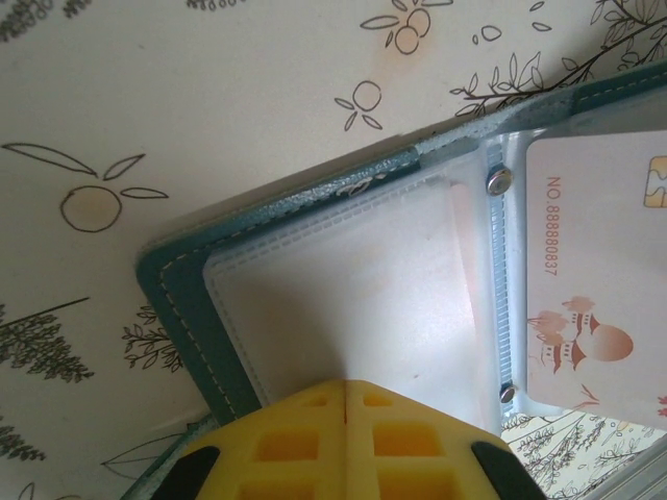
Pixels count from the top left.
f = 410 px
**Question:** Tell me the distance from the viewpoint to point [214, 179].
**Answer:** 71 millimetres

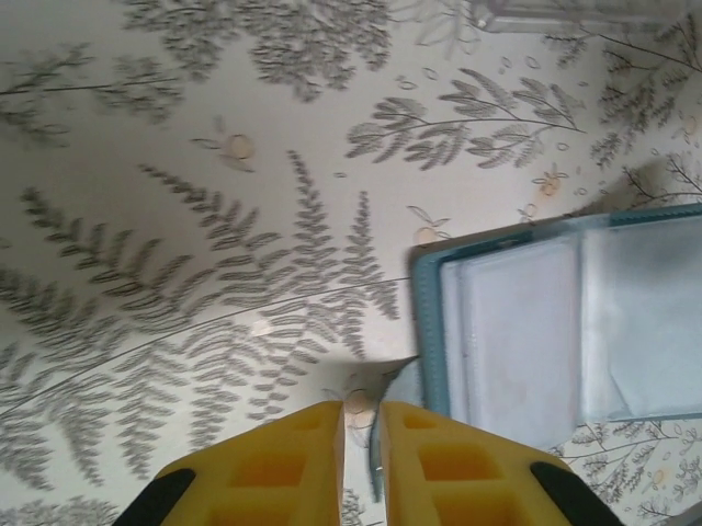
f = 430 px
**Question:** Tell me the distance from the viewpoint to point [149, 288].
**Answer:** 126 millimetres

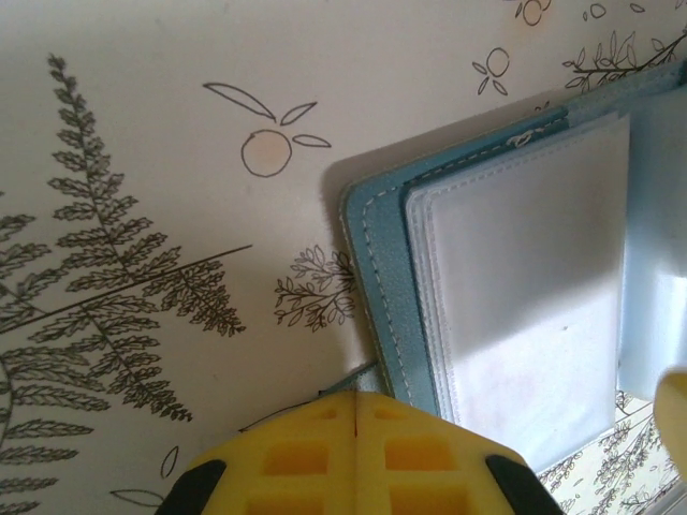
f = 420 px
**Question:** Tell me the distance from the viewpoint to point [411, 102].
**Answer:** 79 millimetres

